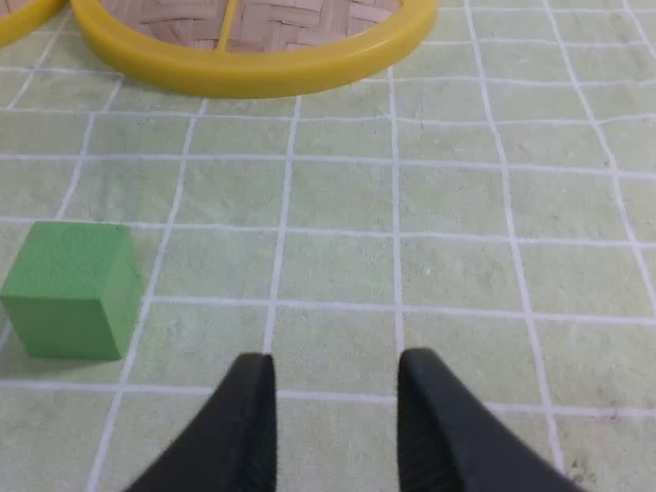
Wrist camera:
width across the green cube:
2 inches
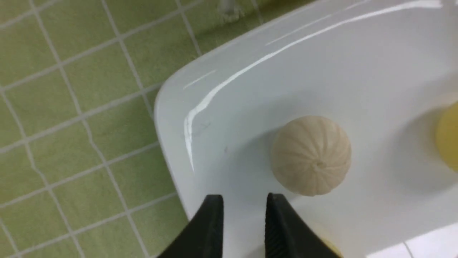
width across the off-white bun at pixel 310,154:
2 inches
